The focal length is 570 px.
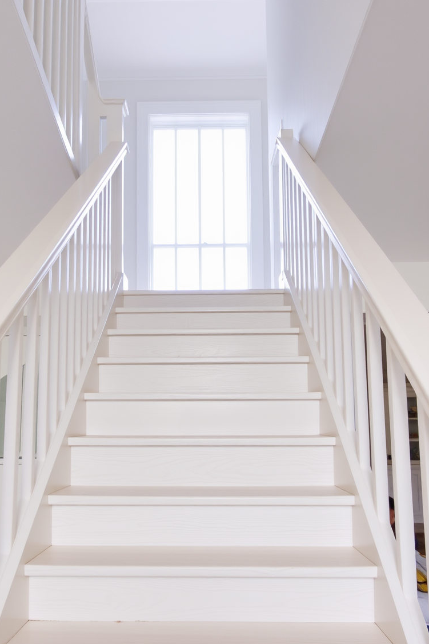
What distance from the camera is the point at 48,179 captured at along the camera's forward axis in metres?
2.51

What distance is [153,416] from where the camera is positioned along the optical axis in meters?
2.05

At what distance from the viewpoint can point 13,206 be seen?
2672 mm

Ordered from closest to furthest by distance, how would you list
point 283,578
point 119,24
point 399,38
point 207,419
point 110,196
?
point 283,578 < point 399,38 < point 207,419 < point 110,196 < point 119,24

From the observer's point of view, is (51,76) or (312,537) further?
(51,76)

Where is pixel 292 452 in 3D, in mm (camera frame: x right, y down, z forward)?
(252, 420, 1810)

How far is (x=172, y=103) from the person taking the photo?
18.2 ft

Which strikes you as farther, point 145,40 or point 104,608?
point 145,40

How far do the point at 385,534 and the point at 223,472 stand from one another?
592mm

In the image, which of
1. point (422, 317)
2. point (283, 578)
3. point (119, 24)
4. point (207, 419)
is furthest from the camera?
point (119, 24)

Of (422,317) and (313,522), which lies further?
(313,522)

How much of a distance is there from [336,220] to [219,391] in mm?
876

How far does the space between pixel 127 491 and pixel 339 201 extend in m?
1.07

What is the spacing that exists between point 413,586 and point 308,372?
3.88 feet

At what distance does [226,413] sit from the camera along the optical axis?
2.06 meters

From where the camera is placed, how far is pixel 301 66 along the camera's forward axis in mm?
2831

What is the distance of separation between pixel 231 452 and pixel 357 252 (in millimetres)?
763

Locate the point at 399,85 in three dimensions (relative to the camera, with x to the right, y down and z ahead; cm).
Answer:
(57, -73, 184)

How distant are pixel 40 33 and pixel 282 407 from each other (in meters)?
1.54

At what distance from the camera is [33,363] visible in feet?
4.83

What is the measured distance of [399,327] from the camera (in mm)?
1106

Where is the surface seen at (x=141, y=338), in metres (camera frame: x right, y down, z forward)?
(-0.32, 0.07, 2.50)

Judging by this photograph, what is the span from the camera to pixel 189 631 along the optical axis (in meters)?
1.24
